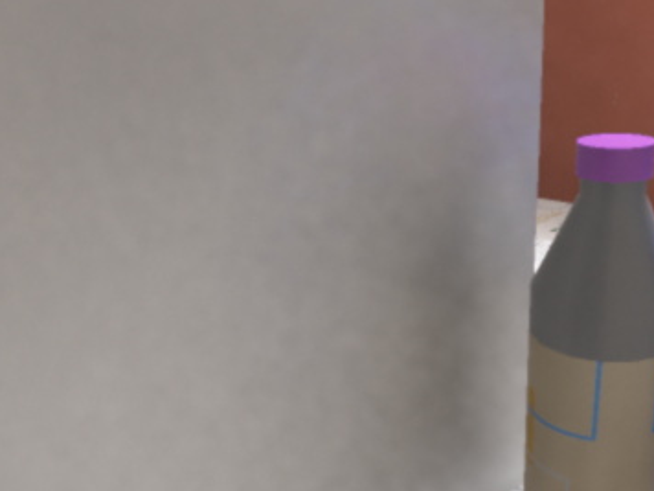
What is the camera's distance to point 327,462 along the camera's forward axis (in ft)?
0.947

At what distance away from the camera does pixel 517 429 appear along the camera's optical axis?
0.353 meters

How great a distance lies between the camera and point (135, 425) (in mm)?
240

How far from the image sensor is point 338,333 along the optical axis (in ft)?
0.906

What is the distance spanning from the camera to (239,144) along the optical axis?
23.7 cm

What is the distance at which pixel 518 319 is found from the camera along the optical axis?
33.2 centimetres

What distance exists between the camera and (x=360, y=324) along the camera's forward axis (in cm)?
28.1

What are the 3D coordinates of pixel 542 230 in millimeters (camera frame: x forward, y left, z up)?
(804, -262, 18)

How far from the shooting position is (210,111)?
229 mm

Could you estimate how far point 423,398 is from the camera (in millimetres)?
310

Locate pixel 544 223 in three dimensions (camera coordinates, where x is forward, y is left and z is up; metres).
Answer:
(0.831, -0.273, 0.028)
